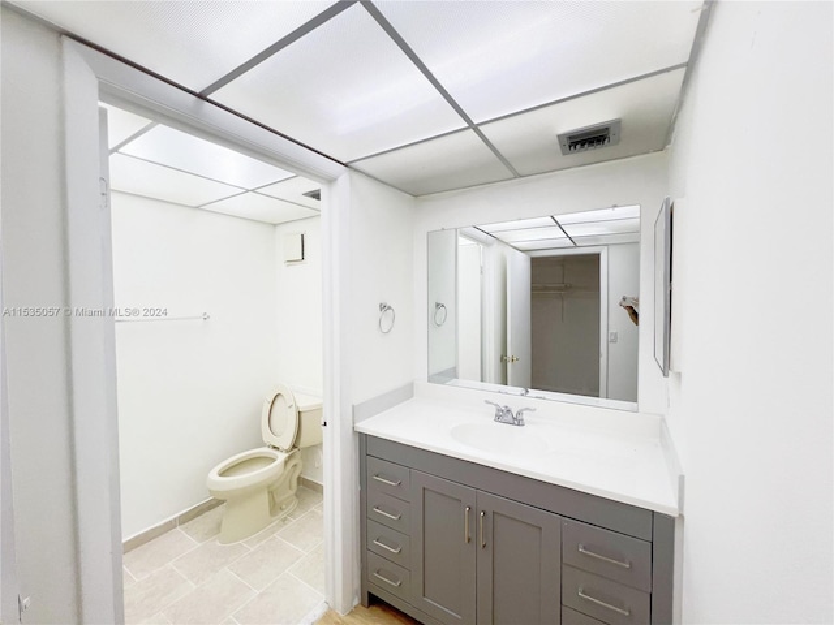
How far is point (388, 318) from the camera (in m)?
1.932
